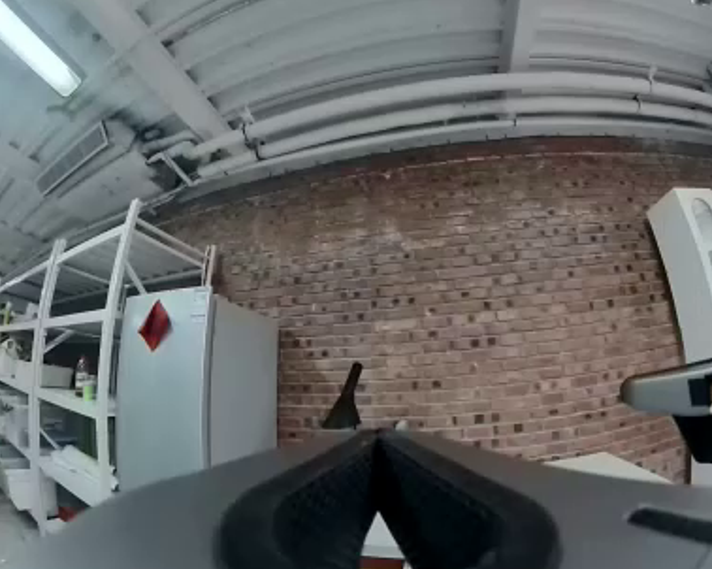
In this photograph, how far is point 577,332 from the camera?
3.733ft

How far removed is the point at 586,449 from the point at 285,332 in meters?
1.630

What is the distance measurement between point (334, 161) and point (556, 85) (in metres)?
1.366

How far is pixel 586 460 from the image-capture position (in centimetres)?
88.0

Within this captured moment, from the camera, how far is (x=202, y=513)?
50 millimetres

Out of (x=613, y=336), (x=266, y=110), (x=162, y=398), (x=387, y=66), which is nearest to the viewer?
(x=162, y=398)

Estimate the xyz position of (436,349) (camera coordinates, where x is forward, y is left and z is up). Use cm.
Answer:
(129.5, -38.0, -31.0)

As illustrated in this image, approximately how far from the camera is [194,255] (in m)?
1.629

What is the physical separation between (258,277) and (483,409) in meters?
1.405

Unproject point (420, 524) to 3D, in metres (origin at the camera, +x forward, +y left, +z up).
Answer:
(0.075, -0.021, -0.079)

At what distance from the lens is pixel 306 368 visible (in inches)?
56.12

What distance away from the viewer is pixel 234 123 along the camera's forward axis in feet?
5.999

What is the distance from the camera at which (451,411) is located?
1.191 meters

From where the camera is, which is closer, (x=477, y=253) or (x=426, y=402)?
(x=426, y=402)

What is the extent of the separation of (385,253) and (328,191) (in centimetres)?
57.1

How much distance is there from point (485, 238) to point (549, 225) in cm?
37.4

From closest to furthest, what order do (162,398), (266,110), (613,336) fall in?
(162,398) < (613,336) < (266,110)

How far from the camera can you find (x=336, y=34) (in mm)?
1293

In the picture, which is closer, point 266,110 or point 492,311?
point 492,311

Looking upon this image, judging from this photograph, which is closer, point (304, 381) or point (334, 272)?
point (304, 381)

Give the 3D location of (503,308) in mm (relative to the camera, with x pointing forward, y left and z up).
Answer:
(1268, -715, -111)

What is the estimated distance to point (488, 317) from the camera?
4.180ft

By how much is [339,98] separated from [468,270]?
110.9cm
